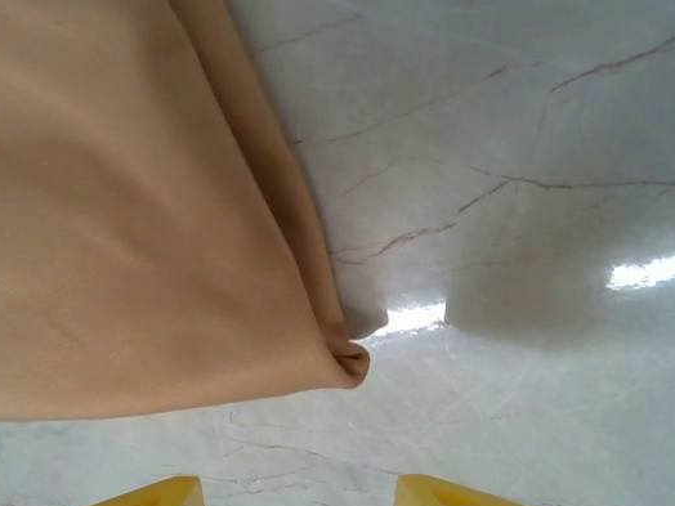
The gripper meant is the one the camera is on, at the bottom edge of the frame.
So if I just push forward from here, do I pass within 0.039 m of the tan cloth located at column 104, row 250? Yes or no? no
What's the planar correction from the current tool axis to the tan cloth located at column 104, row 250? Go 44 mm left and 34 mm up.
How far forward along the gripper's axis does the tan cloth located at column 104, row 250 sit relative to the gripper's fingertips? Around 42 mm forward.
